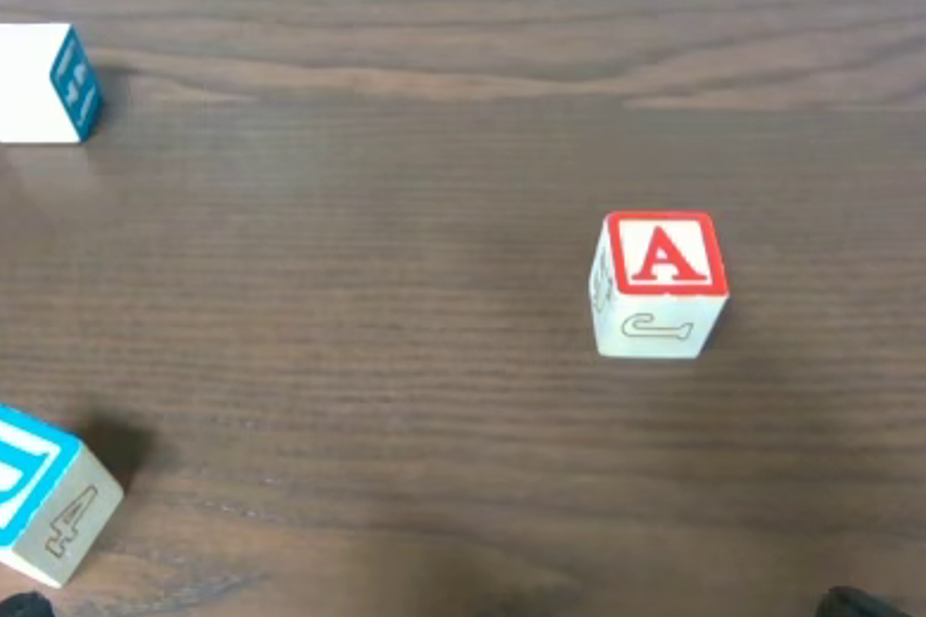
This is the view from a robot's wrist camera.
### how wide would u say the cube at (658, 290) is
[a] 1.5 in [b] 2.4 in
[a]

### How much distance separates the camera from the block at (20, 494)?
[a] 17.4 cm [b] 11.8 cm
[a]

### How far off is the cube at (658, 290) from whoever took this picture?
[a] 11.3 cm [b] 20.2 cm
[b]

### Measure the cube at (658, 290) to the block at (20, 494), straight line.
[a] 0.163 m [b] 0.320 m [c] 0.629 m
[a]

